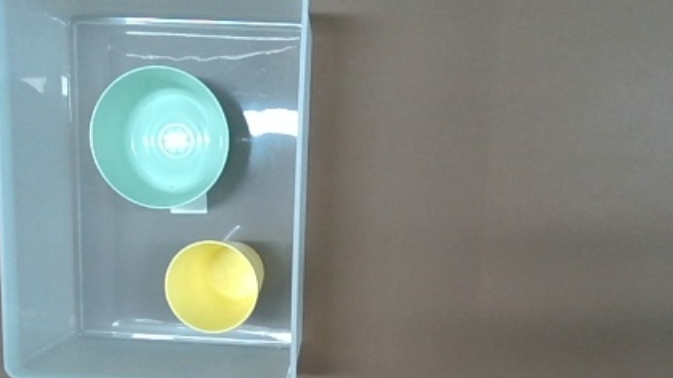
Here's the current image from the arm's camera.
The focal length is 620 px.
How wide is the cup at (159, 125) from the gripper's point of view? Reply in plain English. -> That'd be about 12.0 centimeters.
